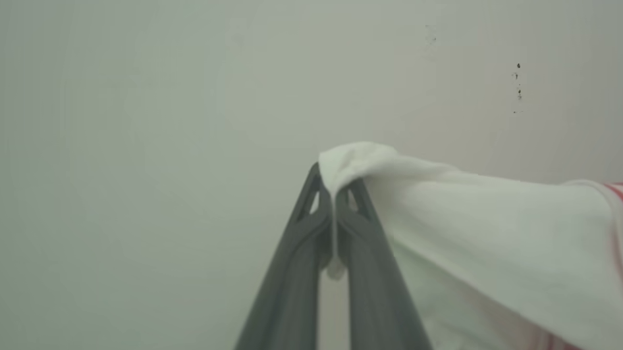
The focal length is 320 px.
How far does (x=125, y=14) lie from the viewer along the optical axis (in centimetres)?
33.2

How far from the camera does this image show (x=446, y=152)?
0.300 meters

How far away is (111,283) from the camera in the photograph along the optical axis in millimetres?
325

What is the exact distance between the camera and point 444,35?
298 mm

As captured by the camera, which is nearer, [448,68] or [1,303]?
[448,68]

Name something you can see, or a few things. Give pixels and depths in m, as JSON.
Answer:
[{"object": "pale wall", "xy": [128, 85], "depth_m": 0.297}]

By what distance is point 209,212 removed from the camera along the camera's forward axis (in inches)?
12.33

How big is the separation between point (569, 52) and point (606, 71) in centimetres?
5.4

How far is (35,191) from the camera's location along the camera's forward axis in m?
0.312

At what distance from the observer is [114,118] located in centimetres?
30.0

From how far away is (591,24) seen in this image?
0.310m

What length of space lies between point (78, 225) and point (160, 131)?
0.114 metres

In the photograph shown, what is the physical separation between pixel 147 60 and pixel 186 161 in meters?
0.099

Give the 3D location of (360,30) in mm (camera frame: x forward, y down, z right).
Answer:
(301, -140, 47)

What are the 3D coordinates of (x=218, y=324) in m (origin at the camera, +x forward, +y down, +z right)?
(0.331, 0.141, -0.088)

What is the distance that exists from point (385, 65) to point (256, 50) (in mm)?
123
